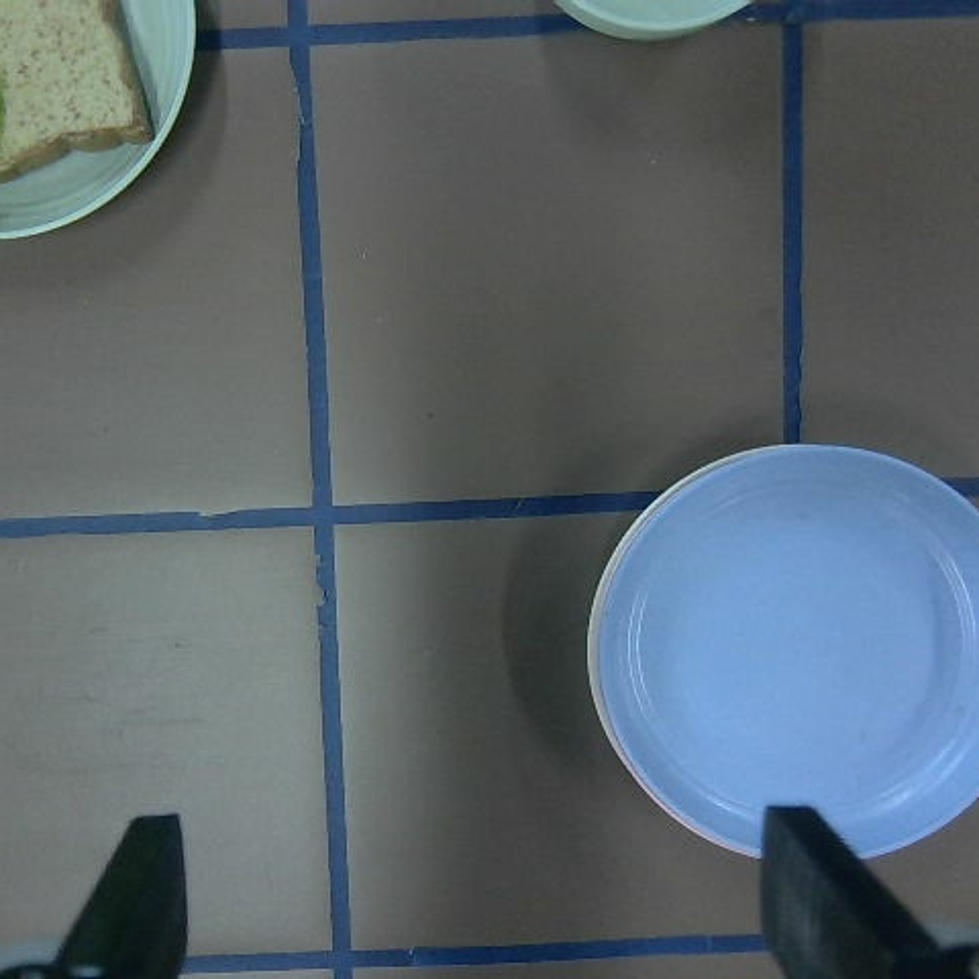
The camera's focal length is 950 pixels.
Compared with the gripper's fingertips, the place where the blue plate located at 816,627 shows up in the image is higher.
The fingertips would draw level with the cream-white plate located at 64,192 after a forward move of 0.334 meters.
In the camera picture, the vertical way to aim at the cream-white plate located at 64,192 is up.
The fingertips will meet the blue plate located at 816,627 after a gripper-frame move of 0.203 meters to the right, 0.048 meters down and 0.325 meters forward.
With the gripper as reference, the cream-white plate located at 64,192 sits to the left.
